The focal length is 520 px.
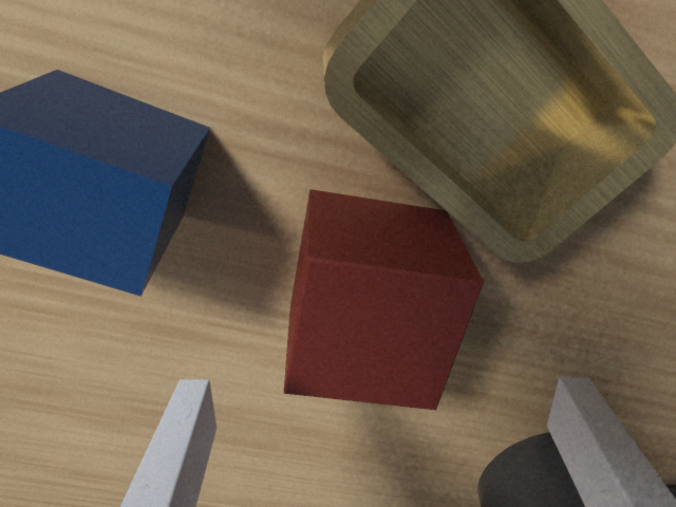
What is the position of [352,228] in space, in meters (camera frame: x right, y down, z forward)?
(0.004, -0.008, 0.163)

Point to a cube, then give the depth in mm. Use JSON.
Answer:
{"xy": [377, 302], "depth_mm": 149}

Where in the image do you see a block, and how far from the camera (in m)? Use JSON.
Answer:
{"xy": [92, 179], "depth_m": 0.126}

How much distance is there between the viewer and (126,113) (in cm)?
15.5

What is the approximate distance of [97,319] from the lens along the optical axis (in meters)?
0.210

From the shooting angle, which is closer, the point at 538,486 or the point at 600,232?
the point at 600,232

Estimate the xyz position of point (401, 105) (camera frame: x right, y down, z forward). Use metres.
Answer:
(0.021, -0.048, 0.170)

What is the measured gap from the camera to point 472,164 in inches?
7.11

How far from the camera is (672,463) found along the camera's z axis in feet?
0.872

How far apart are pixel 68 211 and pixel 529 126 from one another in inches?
5.63

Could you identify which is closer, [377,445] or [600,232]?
[600,232]

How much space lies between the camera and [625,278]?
0.688 ft

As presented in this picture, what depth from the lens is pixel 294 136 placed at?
0.177 metres

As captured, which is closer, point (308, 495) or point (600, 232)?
point (600, 232)

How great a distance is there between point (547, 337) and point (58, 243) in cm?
18.9

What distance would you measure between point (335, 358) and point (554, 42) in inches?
4.69

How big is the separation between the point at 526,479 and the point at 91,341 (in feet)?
0.659

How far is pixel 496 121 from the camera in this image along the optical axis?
0.570ft

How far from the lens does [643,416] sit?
9.79 inches

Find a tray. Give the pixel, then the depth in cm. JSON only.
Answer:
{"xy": [503, 109], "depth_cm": 17.2}
